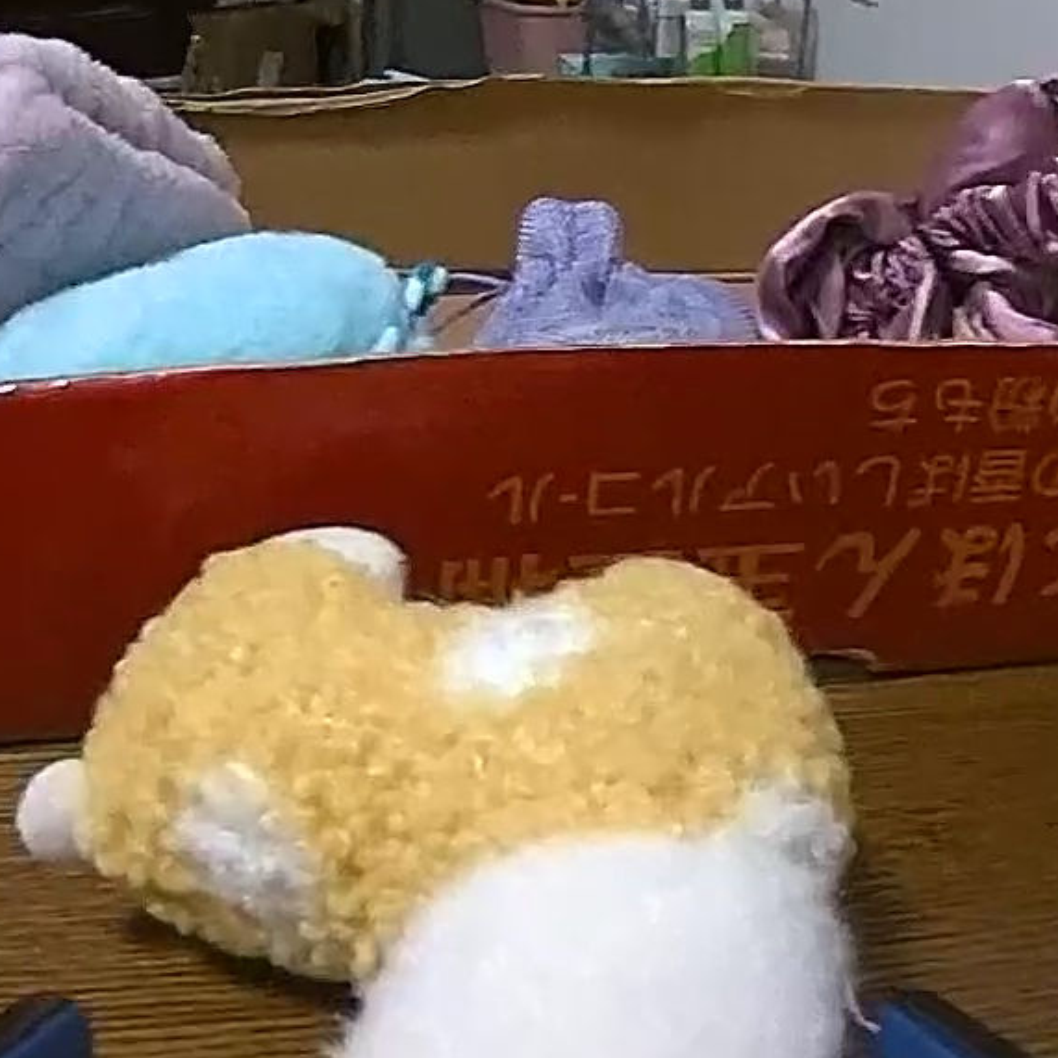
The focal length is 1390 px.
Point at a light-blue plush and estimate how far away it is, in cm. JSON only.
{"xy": [197, 310], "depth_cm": 22.4}
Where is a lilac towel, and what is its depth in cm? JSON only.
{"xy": [21, 189], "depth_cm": 23.0}
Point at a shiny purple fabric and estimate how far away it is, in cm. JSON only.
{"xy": [994, 245], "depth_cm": 29.1}
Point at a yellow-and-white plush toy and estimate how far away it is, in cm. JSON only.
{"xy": [493, 875], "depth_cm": 14.8}
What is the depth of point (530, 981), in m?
0.14
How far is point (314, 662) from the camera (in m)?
0.17
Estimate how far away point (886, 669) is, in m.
0.26
